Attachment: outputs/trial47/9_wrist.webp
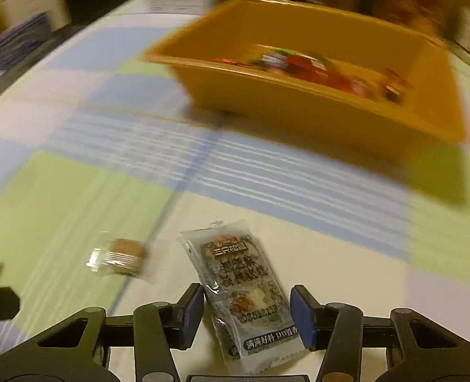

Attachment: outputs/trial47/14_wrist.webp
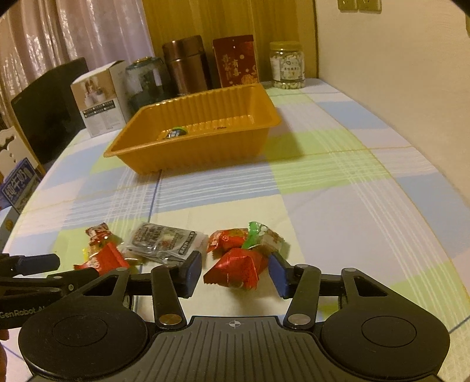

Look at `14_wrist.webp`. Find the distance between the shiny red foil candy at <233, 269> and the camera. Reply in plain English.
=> The camera is 16.0 cm from the shiny red foil candy at <233, 269>.
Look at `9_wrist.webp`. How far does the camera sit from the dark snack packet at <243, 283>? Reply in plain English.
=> Roughly 13.3 cm from the viewpoint.
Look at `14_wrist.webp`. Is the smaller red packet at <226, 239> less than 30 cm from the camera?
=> Yep.
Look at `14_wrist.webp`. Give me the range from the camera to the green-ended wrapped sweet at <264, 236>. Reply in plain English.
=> It's 19.4 cm away.
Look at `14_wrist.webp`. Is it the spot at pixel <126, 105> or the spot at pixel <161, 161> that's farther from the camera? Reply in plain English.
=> The farther one is the spot at pixel <126, 105>.
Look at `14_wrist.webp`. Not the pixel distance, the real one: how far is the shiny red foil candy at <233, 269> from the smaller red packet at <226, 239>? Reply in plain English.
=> About 4.7 cm.
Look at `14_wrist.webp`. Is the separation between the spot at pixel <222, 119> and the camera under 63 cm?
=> Yep.
